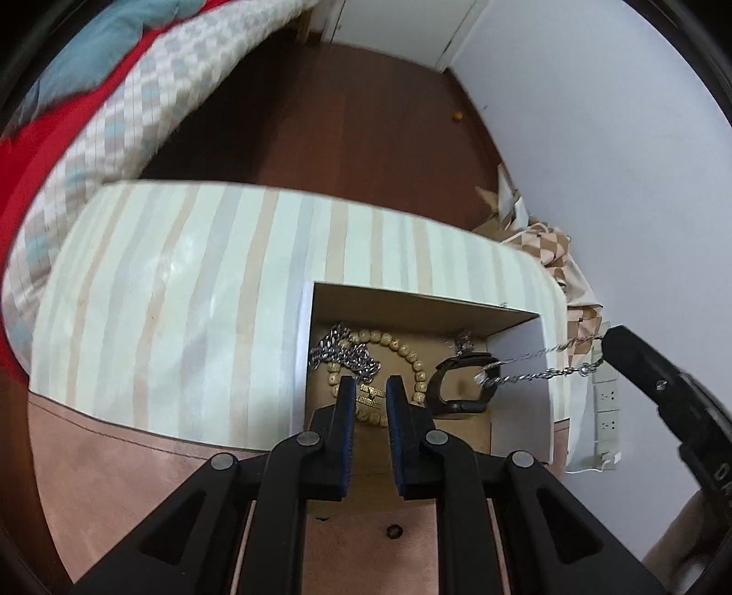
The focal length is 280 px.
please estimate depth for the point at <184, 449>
The point at <184, 449> sits about 14.8 cm away.

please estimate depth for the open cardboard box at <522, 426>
The open cardboard box at <522, 426> sits about 18.6 cm away.

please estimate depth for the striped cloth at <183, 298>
The striped cloth at <183, 298> sits about 18.0 cm away.

